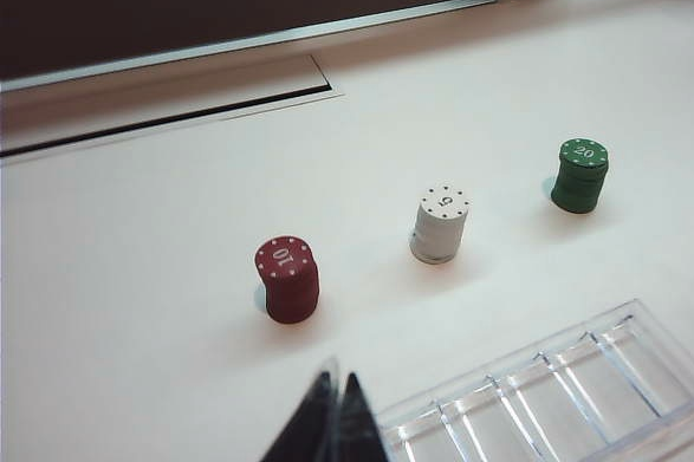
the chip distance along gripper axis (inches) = 14
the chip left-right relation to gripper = right
